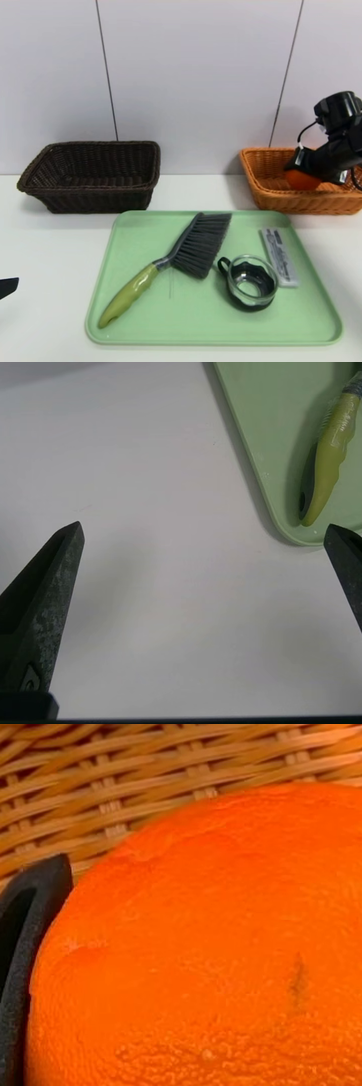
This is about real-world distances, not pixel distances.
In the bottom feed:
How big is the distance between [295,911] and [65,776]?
0.428 ft

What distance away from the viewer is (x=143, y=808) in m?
0.191

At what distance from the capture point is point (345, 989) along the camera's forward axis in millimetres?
74

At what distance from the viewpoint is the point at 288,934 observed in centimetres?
7.8

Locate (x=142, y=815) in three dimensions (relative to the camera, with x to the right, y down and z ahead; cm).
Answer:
(-1.0, -2.3, 19.1)

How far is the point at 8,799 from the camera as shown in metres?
0.203

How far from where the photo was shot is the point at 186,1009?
0.251ft

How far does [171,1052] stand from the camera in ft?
0.248

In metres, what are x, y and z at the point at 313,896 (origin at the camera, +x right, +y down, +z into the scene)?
(0.014, -0.001, 0.081)

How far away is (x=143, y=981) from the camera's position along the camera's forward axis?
80mm

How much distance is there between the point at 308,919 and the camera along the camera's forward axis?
0.079 meters

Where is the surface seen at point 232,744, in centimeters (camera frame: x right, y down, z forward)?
(1.3, -3.9, 18.4)

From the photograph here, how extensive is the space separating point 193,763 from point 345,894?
4.42 inches

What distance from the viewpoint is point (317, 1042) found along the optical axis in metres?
0.072
